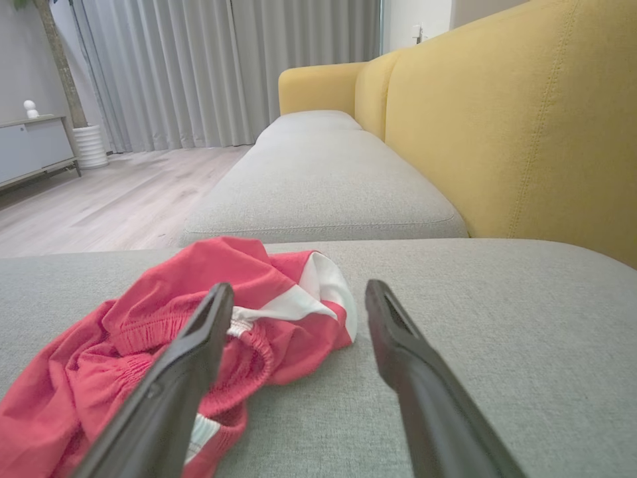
1. Which one's nearer, the spot at pixel x=635, y=135 or the spot at pixel x=114, y=71?
the spot at pixel x=635, y=135
2. Which one's nearer, the spot at pixel x=400, y=133 or the spot at pixel x=225, y=115?
the spot at pixel x=400, y=133
3. Which one's nearer, the spot at pixel x=399, y=73 or the spot at pixel x=245, y=65?
the spot at pixel x=399, y=73
4. Is the spot at pixel x=440, y=112 less than 2 m away from where the picture was taken?
yes
